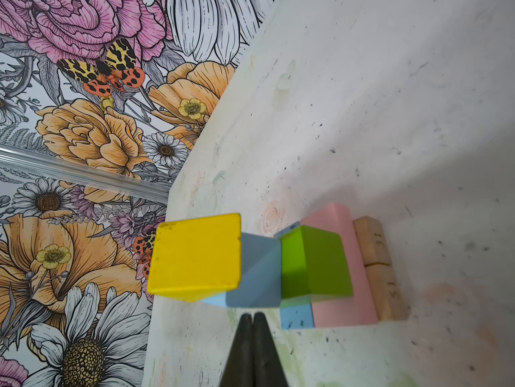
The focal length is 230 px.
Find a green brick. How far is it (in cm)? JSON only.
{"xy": [315, 275], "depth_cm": 9.9}
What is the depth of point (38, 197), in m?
0.61
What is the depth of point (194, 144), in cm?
62.3
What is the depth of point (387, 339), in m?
0.12
